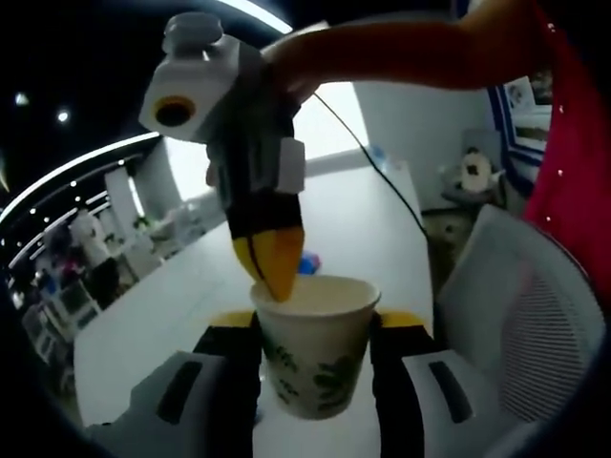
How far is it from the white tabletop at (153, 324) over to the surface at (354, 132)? approximately 2.414 m
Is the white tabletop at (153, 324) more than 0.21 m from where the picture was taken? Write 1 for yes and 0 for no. 1
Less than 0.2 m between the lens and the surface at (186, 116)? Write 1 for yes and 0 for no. 1
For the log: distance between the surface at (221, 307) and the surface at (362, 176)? approximately 1.326 m
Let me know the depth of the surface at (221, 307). approximately 0.441 m
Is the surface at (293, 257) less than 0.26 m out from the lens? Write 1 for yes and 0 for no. 1
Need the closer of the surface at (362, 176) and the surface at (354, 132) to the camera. the surface at (362, 176)
